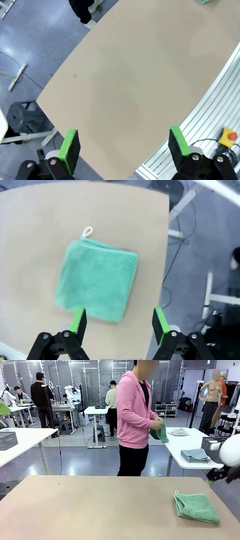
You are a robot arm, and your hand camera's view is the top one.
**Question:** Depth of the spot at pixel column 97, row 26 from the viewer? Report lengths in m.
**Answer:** 0.756m

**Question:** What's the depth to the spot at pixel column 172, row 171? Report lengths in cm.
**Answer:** 69.2cm

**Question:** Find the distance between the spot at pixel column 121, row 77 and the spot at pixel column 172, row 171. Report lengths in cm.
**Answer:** 51.7cm

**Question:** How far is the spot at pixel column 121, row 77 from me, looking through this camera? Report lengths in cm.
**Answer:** 69.3cm

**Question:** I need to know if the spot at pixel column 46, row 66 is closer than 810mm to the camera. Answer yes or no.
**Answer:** no

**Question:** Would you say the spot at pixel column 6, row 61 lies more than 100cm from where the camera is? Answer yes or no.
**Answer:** yes

